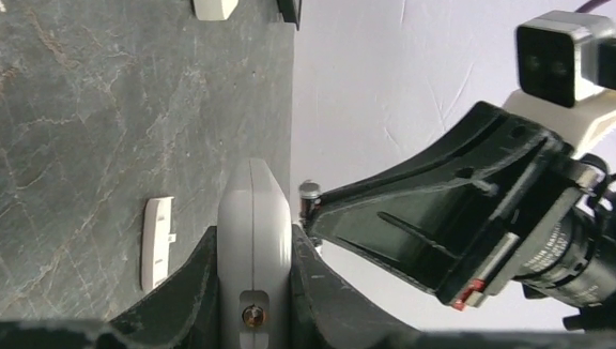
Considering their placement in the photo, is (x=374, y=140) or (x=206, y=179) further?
(x=374, y=140)

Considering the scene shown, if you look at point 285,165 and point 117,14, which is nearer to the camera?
point 117,14

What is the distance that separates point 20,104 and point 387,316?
0.413 ft

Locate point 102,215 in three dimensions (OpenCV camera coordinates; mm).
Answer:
(-88, 18, 189)

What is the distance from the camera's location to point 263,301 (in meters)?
0.10

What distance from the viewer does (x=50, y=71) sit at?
0.15 meters

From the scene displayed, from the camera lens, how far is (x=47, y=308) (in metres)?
0.15

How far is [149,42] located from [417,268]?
0.18m

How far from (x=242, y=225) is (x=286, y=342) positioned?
27mm

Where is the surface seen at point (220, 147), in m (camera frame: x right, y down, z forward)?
(-0.069, -0.021, 0.359)

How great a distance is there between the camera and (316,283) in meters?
0.10

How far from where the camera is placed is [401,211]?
0.779 feet

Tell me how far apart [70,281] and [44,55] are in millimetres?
84

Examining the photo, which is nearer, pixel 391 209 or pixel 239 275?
pixel 239 275

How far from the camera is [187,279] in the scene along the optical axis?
0.314 feet

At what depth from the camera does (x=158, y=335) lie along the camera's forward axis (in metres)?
0.07

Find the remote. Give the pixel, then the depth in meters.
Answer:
(255, 219), 0.099 meters

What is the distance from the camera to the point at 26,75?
0.14 metres
